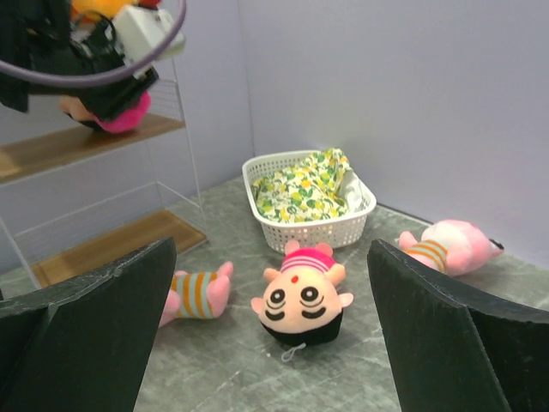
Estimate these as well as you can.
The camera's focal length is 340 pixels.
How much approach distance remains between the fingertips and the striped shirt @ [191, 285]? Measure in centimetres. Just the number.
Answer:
14.1
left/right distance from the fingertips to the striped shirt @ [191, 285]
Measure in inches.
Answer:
left: 5.0
